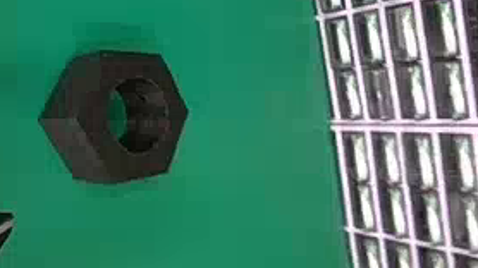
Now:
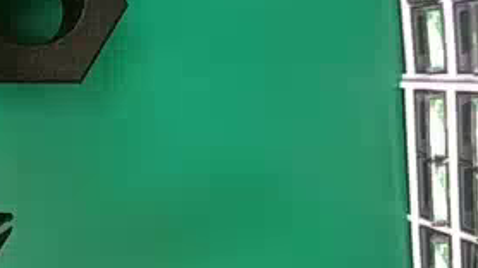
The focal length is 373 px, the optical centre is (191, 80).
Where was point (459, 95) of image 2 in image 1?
[373, 134]
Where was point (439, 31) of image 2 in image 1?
[355, 90]
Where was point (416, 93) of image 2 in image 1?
[344, 134]
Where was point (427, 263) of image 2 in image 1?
[362, 263]
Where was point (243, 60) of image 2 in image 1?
[237, 129]
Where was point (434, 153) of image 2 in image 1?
[360, 178]
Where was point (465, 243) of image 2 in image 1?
[387, 241]
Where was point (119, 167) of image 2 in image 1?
[168, 227]
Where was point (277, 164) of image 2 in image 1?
[263, 204]
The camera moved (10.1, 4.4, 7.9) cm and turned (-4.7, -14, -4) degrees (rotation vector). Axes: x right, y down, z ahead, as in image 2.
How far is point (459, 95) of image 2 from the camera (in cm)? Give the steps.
Same point in image 1: (373, 134)
Lens distortion: too large to triangulate
Depth by eye ≈ 37.4 cm
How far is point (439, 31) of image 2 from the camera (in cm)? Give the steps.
Same point in image 1: (355, 90)
Lens distortion: small
With the camera's turn undone = (355, 90) rotated by (4.7, 14, 4) degrees = (479, 75)
Parallax in y = 75 - 31 = 44 px
Pixels from centre = 75 - 80 = -5 px
Depth = (focal length * move down - pixels from centre * move ahead) / parallax = (373 * 4.4 - (-5) * 7.9) / 44 = (1641.2 - (-39.5)) / 44 = 1680.7 / 44 = 38.2 cm
